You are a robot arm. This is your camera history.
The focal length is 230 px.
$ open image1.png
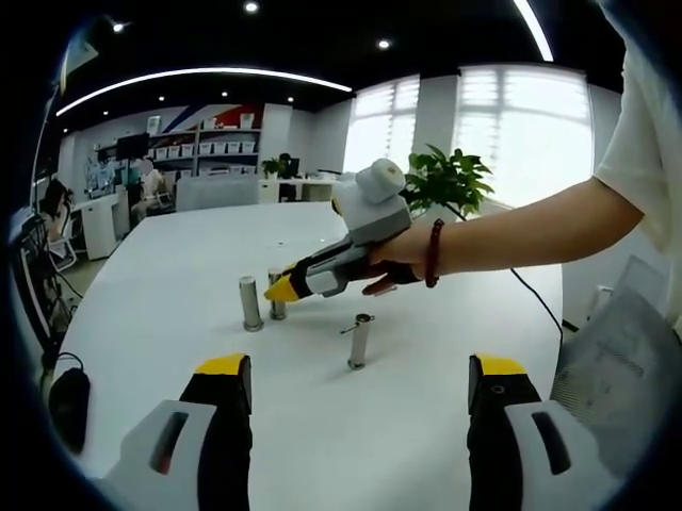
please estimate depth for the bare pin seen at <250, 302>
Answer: The estimated depth of the bare pin seen at <250, 302> from the camera is 0.23m.
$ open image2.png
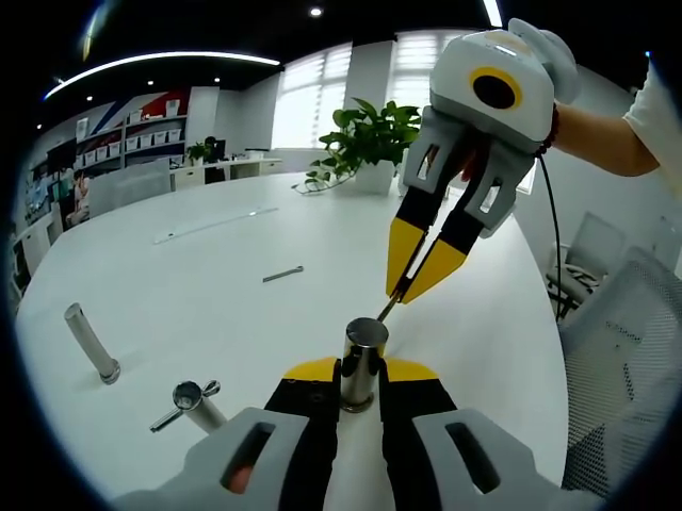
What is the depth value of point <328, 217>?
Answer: From where the picture was taken, point <328, 217> is about 0.46m away.
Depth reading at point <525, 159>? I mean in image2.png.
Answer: The photo places point <525, 159> at a depth of 0.10m.
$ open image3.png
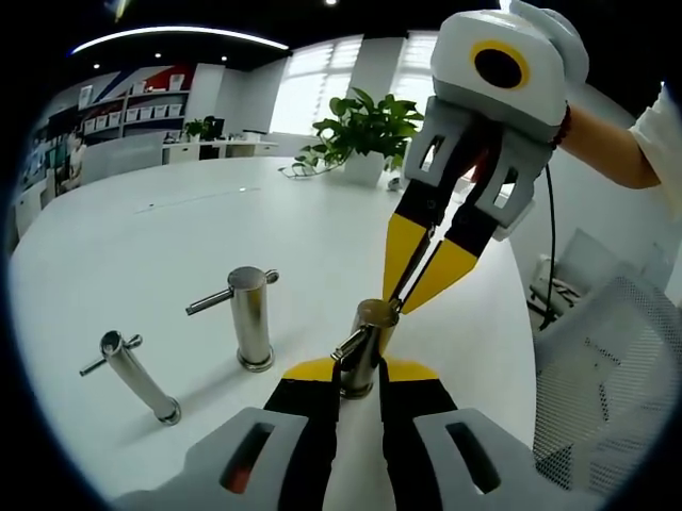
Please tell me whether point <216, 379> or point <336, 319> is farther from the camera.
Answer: Of point <216, 379> and point <336, 319>, the one sitting further away is point <336, 319>.
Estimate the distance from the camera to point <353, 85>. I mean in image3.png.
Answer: The camera sees point <353, 85> at a depth of 2.35m.
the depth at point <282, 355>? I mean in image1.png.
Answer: The z-distance from the camera to point <282, 355> is 0.22m.
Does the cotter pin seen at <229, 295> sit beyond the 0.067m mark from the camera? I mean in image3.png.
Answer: Yes.
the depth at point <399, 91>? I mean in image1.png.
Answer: The camera is separated from point <399, 91> by 2.92m.
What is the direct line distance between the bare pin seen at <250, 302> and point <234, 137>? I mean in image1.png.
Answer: Going straight from the bare pin seen at <250, 302> to point <234, 137> covers 5.30m.
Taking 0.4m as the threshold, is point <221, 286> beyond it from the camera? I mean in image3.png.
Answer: No.
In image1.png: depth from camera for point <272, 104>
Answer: The estimated depth of point <272, 104> from the camera is 4.15m.
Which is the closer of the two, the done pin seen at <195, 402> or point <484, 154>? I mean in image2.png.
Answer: Of the done pin seen at <195, 402> and point <484, 154>, the shallower in depth is the done pin seen at <195, 402>.
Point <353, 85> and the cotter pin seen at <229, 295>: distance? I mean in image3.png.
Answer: The cotter pin seen at <229, 295> lies at a distance from point <353, 85> of about 3.25m.
